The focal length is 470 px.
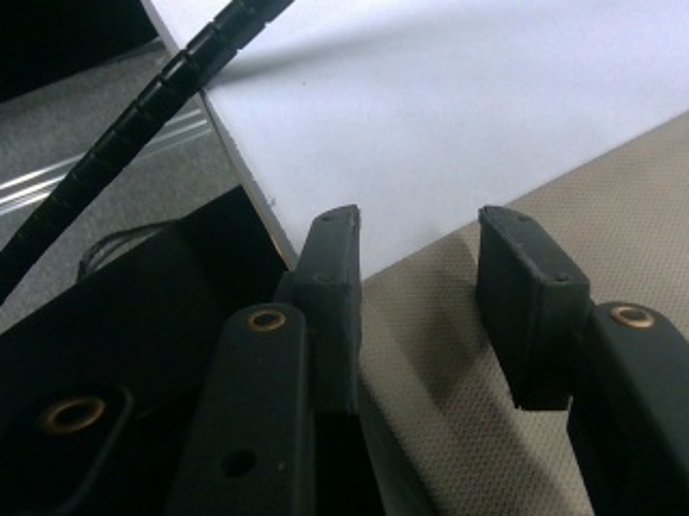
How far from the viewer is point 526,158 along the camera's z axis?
0.146 meters

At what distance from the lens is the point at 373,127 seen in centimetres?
15.5

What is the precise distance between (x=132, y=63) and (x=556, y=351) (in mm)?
1320

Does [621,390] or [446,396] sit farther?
[446,396]

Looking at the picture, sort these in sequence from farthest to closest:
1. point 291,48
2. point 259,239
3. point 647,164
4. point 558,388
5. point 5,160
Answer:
1. point 5,160
2. point 259,239
3. point 291,48
4. point 647,164
5. point 558,388

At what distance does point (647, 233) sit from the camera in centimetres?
12.7

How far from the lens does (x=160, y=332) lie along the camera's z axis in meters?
0.206

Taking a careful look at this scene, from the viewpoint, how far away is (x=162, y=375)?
0.640ft

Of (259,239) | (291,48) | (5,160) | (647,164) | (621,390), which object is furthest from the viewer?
(5,160)

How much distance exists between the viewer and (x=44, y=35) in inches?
37.74

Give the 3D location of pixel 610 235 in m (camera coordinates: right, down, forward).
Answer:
(0.076, -0.007, 0.128)

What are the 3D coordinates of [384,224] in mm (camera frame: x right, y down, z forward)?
(12, -10, 133)

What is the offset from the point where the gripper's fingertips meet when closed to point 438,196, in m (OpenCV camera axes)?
(0.009, -0.025, 0.027)

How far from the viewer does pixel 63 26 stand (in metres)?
0.960

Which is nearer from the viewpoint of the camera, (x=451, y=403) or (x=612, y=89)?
(x=451, y=403)

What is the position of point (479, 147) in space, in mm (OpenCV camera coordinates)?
(44, -36, 149)

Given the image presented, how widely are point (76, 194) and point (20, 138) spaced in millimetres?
1128

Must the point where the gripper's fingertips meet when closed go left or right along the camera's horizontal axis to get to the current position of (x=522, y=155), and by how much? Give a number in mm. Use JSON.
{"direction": "right", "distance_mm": 38}

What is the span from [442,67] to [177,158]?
1003mm

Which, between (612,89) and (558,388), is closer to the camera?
(558,388)

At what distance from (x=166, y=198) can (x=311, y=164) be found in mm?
945

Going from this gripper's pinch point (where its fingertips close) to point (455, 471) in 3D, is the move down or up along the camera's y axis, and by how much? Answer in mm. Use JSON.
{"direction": "down", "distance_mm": 36}

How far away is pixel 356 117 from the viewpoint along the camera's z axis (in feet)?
0.519

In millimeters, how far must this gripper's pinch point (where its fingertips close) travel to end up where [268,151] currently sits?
70

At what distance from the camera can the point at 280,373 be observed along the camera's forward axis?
6.4 cm

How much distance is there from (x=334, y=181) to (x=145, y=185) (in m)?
0.992

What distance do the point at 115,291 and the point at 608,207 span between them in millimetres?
203
